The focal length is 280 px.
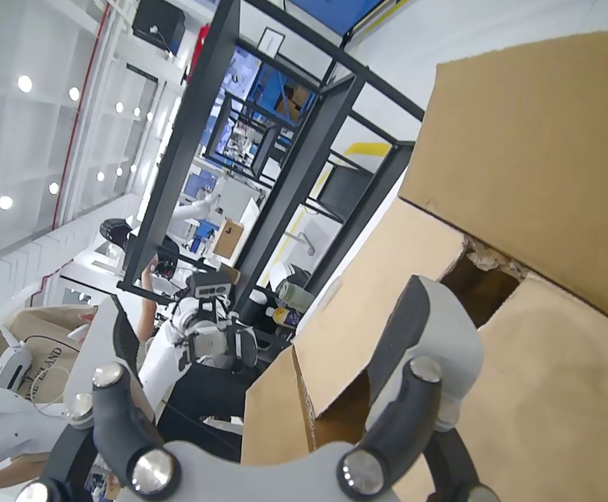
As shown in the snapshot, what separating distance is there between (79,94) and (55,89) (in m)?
0.443

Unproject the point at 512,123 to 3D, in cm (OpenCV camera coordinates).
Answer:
(12.9, -7.9, 18.4)

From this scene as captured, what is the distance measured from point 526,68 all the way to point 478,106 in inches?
1.53

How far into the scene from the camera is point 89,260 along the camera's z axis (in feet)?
14.396

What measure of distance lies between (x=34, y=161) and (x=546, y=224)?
587.9 centimetres

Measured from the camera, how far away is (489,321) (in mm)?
165

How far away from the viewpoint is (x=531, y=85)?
17.3 centimetres

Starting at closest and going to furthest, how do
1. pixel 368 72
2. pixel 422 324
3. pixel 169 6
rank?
pixel 422 324
pixel 368 72
pixel 169 6

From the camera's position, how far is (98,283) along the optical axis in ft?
14.210

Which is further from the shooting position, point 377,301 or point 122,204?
point 122,204

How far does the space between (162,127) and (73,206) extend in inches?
84.84

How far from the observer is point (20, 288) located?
11.769 feet

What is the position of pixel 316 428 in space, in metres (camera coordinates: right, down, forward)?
(0.012, 0.179, 0.274)

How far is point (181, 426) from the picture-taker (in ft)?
2.436

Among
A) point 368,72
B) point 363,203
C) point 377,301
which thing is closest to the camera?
point 377,301

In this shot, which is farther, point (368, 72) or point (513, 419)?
point (368, 72)

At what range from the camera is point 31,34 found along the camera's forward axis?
3048 millimetres

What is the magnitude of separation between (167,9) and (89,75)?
7.088 ft

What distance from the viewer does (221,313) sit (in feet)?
1.623

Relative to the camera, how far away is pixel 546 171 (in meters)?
0.160

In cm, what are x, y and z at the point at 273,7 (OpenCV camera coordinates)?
(-6.7, -53.1, 61.4)

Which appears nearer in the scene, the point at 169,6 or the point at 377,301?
the point at 377,301

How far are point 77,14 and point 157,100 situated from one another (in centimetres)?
160.8
